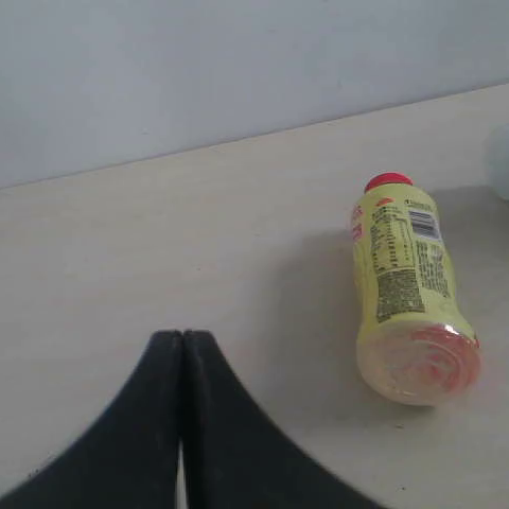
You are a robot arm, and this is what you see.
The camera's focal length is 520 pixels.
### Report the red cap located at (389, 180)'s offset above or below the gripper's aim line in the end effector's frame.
Down by 39 mm

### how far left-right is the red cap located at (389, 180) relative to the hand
Right by 166 mm

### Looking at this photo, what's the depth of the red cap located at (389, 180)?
Approximately 422 mm

